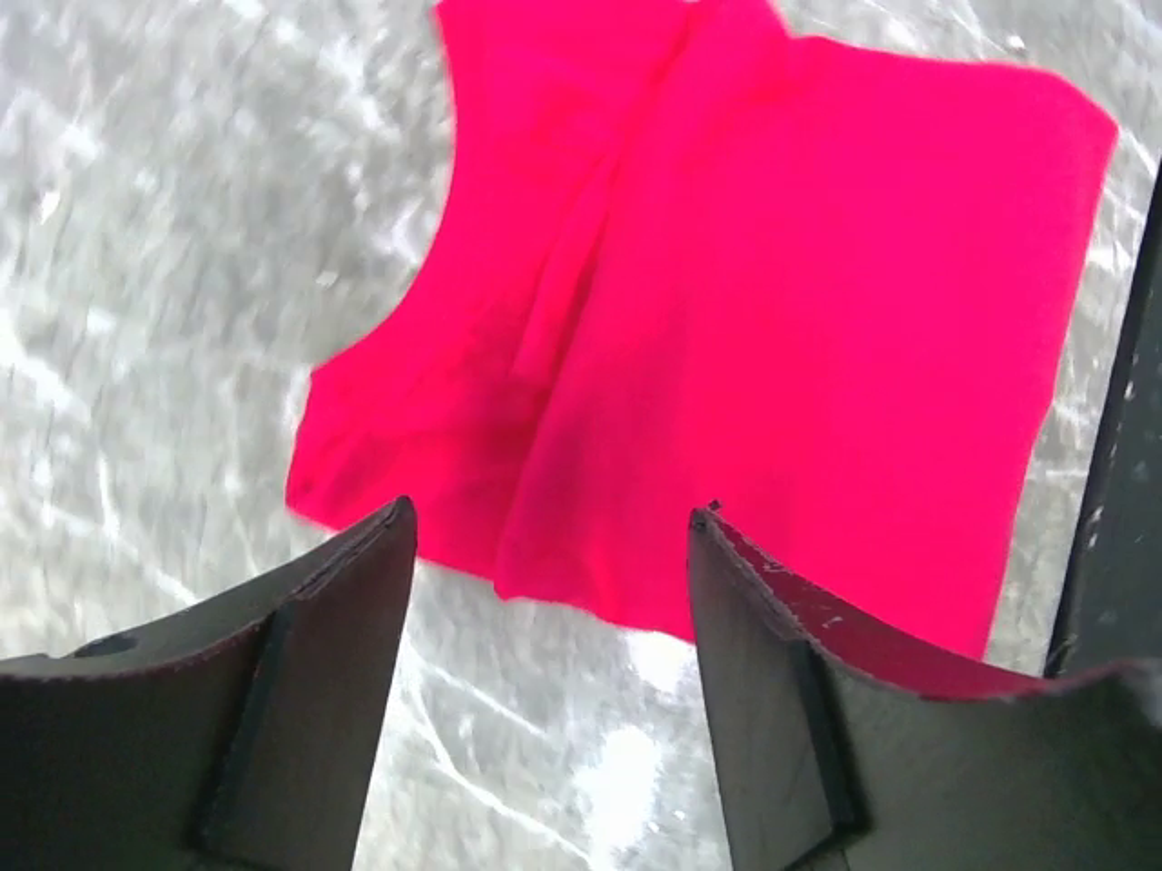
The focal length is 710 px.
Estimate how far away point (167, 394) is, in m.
0.255
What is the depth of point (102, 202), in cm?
25.5
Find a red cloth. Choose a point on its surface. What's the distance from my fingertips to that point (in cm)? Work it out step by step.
Where the fingertips would meet: pixel (550, 524), depth: about 14.9 cm
Red cloth: pixel (752, 267), depth: about 26.8 cm
Ahead = object depth - fingertip depth = 26.8 - 14.9 = 11.9 cm
Right of the fingertips: about 7.2 cm
Down from the fingertips: about -8.3 cm
Distance = sqrt(ahead^2 + right^2 + down^2) = sqrt(11.9^2 + 7.2^2 + (-8.3)^2) = 16.2 cm
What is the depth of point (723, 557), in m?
0.117
